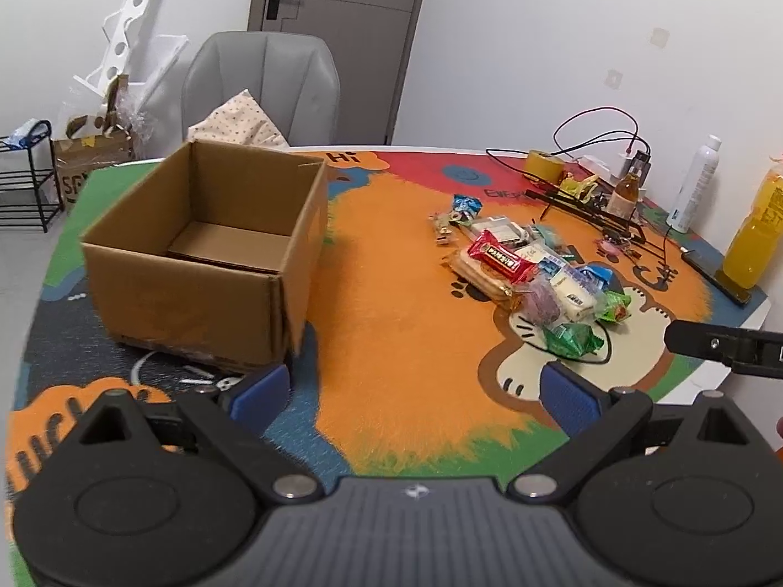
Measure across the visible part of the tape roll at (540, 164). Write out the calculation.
Physical size ~ 8.1 cm
Opposite edges: (525, 159), (562, 173)
Size in pixels = sqrt((562 - 525)**2 + (173 - 159)**2) = 40 px
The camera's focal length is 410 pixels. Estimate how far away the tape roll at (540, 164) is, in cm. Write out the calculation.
Distance from the camera = focal length * physical size / size in pixels = 410 * 8.1 / 40 = 83.0 cm
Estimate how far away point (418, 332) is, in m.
0.378
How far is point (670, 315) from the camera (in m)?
0.499
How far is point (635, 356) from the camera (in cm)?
41.2
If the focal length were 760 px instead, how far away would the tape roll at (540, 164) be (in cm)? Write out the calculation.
Distance from the camera = focal length * physical size / size in pixels = 760 * 8.1 / 40 = 153.9 cm
